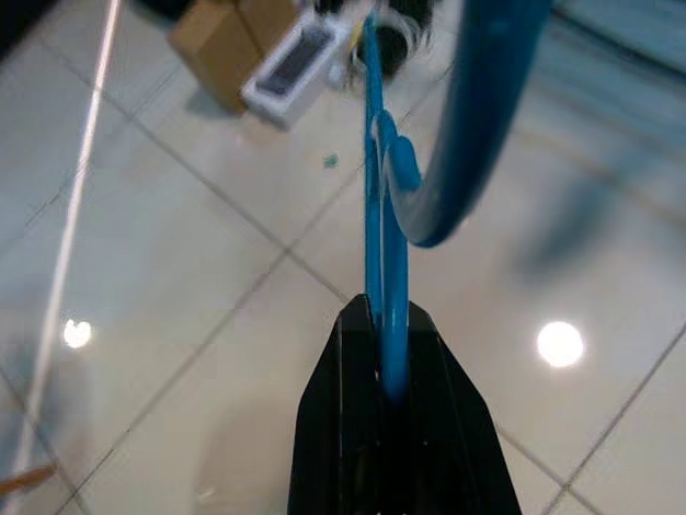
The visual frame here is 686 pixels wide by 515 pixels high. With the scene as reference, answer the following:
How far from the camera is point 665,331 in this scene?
598 mm

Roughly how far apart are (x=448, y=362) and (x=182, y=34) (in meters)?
0.83

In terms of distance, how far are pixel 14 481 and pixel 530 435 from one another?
841 millimetres

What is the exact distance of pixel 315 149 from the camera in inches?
32.21

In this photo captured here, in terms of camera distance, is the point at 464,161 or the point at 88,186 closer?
the point at 464,161

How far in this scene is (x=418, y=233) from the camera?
65 millimetres

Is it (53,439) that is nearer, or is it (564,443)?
(564,443)

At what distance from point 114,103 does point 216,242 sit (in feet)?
1.45

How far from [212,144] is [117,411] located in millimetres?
529

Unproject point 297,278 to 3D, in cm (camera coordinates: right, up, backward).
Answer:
(-7.9, -3.7, -77.3)

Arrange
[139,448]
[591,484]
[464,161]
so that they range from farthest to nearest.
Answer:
[139,448], [591,484], [464,161]

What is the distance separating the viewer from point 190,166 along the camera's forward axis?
2.898 feet

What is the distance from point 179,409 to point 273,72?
24.91 inches

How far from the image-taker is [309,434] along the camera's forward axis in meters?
0.07

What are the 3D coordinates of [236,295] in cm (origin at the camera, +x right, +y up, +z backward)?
(-19.2, -6.8, -79.3)

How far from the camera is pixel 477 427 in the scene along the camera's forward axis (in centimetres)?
6.9

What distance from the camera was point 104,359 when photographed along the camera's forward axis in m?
0.82

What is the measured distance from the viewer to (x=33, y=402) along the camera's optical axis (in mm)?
830

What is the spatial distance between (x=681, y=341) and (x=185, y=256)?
31.25 inches

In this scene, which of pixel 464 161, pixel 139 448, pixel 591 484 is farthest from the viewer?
pixel 139 448

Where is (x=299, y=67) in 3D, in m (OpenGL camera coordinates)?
(-0.082, 0.360, -0.831)

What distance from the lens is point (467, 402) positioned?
72 millimetres
